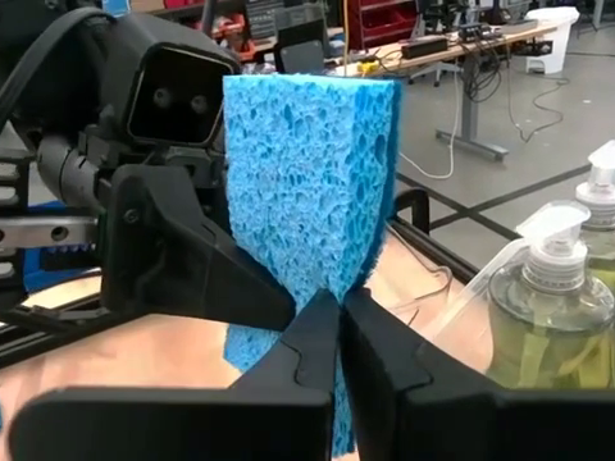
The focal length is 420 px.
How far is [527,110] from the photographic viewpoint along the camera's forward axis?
374.7 cm

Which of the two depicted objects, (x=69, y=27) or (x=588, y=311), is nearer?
(x=69, y=27)

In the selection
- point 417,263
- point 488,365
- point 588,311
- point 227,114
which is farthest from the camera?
point 417,263

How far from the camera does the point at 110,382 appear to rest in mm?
486

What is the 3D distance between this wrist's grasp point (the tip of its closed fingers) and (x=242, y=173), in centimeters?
4.8

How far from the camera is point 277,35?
2.35 metres

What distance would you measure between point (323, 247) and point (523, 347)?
0.588ft

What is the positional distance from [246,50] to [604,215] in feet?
8.25

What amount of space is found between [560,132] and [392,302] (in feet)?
10.94

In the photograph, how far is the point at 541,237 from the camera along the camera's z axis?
0.22 metres

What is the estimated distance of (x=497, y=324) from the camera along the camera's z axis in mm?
241

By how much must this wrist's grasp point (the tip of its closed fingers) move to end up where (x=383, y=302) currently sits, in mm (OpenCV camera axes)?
(91, 74, 427)

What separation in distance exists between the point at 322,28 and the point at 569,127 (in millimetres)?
2179

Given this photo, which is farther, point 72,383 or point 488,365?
point 72,383

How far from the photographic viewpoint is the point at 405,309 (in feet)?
1.71

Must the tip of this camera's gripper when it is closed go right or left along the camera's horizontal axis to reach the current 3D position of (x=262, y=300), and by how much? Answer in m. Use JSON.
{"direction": "left", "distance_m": 0.021}

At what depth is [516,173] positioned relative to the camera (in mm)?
2740

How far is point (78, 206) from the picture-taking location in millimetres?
179

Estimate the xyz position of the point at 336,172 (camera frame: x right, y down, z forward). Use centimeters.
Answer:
(0.7, -1.4, 10.1)

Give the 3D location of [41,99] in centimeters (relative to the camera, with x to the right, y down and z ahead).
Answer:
(-12.7, -6.3, 19.2)

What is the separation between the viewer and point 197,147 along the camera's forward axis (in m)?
0.20

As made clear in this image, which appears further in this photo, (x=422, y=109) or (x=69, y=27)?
(x=422, y=109)

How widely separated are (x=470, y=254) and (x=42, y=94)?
2128mm

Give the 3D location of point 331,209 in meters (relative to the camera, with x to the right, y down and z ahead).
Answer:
(0.006, -0.005, 0.104)

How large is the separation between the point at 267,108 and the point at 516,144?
3.48 metres

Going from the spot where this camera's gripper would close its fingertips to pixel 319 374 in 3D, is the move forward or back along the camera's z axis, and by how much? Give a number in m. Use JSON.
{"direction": "back", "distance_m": 0.047}

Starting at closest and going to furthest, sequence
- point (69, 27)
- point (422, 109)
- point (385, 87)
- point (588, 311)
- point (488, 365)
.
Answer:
point (385, 87) < point (69, 27) < point (588, 311) < point (488, 365) < point (422, 109)
